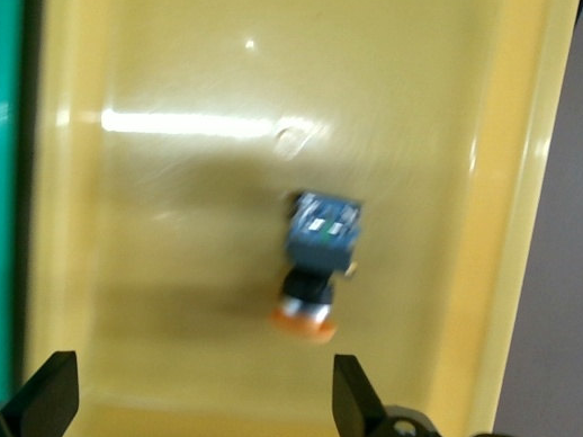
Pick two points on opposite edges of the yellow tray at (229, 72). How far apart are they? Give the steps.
True span ≈ 26.8 cm
Opposite edges: (36, 188), (533, 210)
Span in pixels = sqrt((533 - 36)^2 + (210 - 188)^2) = 497 px
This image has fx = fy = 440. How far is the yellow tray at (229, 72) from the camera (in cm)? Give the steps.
Distance = focal length * true span / span in pixels = 440 * 26.8 / 497 = 23.7 cm
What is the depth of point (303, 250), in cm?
23.9
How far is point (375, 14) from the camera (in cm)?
24.6
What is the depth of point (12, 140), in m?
0.246
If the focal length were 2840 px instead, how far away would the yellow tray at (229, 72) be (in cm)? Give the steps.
Distance = focal length * true span / span in pixels = 2840 * 26.8 / 497 = 153.1 cm
